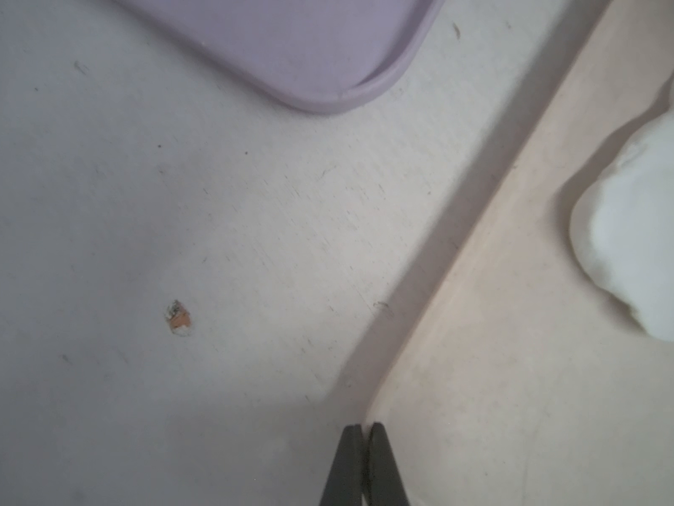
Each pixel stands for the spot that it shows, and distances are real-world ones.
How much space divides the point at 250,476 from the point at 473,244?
0.371ft

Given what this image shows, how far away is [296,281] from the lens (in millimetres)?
102

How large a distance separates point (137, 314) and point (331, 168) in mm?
86

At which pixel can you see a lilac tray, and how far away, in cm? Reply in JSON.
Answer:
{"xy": [315, 44], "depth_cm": 10.0}

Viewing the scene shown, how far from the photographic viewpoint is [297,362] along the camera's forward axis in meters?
0.102

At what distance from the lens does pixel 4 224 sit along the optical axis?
10.2 cm

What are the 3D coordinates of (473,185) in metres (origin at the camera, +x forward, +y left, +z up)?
(0.102, -0.048, 0.022)

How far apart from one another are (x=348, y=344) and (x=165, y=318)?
0.220 feet

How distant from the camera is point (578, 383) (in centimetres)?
10.5

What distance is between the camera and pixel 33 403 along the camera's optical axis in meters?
0.101

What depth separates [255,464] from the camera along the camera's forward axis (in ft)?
0.334

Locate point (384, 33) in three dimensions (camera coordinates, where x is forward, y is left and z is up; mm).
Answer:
(101, -17, 72)

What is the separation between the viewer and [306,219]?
10.1cm

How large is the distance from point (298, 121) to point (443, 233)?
64mm

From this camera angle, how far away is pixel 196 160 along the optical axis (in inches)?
4.02
